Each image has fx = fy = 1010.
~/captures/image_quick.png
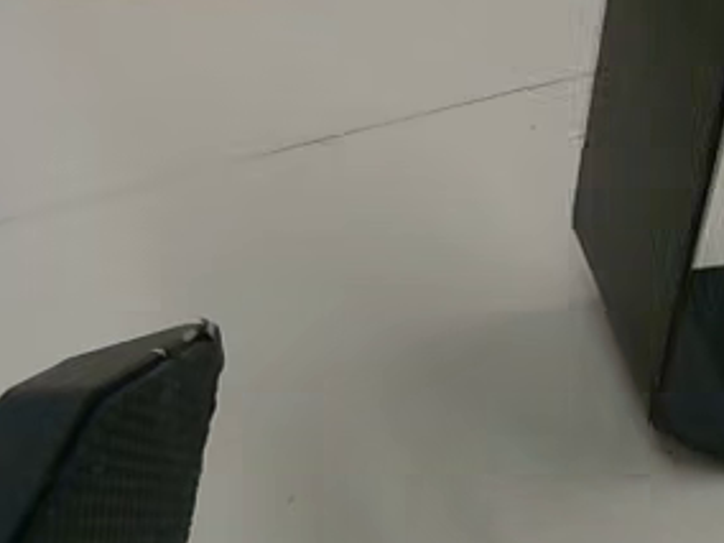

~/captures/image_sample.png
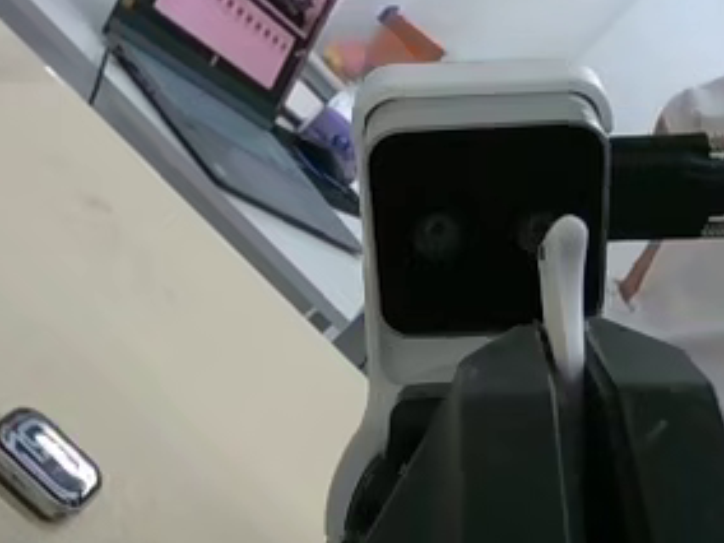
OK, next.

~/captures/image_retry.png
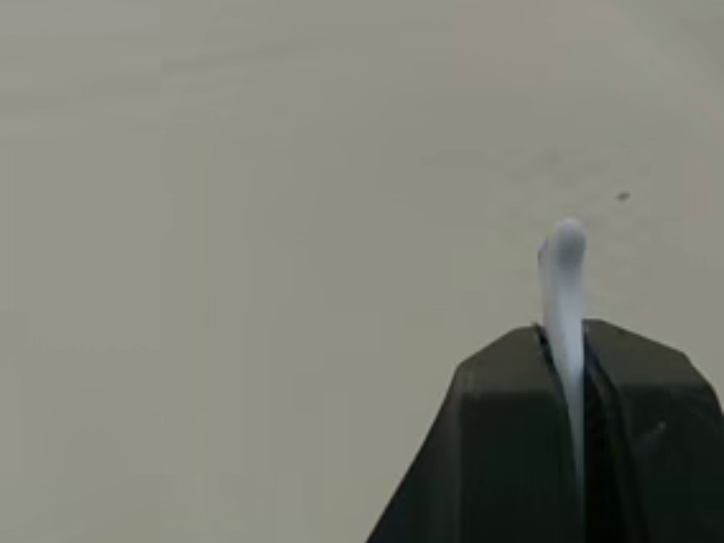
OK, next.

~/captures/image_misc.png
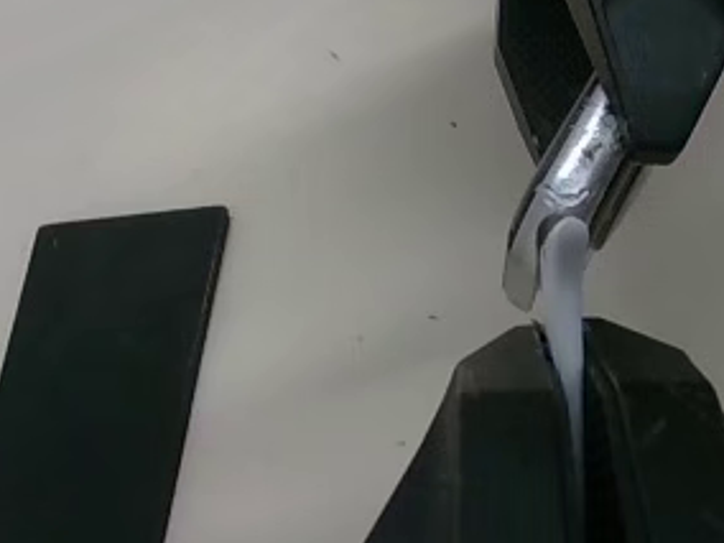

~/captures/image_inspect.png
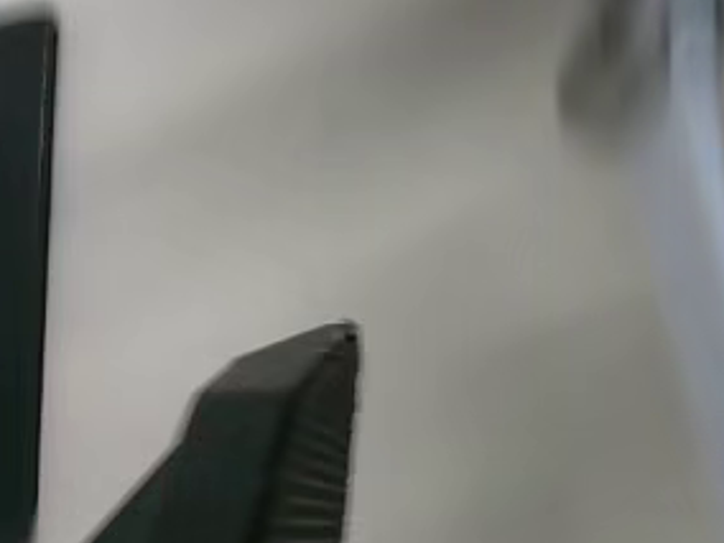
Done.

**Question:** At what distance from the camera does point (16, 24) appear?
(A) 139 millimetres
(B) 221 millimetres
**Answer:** B

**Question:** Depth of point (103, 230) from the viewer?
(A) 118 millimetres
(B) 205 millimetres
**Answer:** B

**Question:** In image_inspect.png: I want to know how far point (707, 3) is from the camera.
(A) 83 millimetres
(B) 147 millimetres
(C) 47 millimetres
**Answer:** A

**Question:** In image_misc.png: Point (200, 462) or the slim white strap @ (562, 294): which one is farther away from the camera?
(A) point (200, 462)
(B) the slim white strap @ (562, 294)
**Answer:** A

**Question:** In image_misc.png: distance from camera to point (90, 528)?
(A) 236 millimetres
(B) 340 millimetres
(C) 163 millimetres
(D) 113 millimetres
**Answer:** A

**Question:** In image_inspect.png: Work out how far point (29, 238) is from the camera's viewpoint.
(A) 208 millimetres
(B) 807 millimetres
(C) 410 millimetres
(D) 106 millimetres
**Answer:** A

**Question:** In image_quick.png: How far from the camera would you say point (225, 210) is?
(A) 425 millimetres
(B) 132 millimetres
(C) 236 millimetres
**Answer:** C

